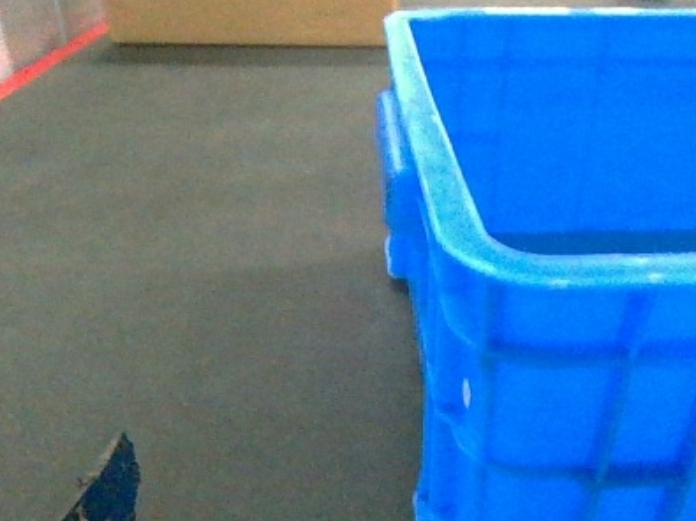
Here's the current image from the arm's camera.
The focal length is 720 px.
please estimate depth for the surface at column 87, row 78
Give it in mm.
1027mm
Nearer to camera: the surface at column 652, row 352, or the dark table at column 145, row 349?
The surface at column 652, row 352
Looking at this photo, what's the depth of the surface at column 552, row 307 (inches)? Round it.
8in
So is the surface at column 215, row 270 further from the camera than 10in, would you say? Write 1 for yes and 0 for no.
1
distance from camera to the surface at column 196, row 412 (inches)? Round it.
15in
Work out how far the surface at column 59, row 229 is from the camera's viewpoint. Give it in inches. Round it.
24in
